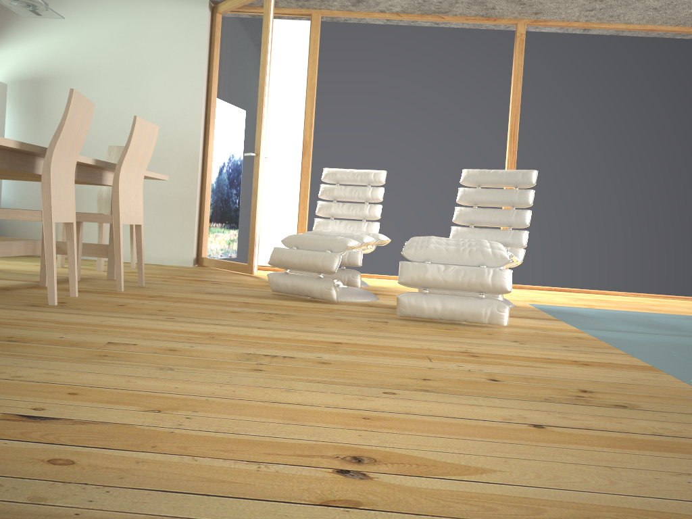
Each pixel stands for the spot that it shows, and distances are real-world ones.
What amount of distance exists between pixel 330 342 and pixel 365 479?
4.19 ft

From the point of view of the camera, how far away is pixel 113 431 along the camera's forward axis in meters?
1.24

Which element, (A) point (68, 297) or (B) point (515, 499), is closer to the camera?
(B) point (515, 499)

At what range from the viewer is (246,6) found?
517 cm

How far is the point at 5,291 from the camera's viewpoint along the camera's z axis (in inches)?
124

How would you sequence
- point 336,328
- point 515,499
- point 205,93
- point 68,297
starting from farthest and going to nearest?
point 205,93 > point 68,297 > point 336,328 > point 515,499

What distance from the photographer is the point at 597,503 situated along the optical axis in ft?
3.46

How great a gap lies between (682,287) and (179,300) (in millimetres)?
4516

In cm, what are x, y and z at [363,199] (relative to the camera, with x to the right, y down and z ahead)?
(15, -36, 510)

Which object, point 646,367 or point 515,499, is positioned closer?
point 515,499

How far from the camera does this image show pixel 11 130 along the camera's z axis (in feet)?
18.3

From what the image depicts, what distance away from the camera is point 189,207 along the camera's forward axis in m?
5.51

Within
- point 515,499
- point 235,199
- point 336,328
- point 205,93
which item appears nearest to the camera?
point 515,499

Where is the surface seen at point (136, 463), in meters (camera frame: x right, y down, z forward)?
(-0.38, 0.40, 1.09)

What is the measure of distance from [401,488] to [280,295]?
9.06 ft

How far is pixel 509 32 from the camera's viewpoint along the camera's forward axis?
5.47 m

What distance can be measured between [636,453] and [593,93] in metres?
4.78

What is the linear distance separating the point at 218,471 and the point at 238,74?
4608 mm

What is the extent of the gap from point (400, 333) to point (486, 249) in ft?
2.53

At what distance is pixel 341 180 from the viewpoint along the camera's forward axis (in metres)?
5.20

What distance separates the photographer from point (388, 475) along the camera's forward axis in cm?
111

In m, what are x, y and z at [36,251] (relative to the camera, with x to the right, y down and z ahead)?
(-2.03, 0.06, 3.94)
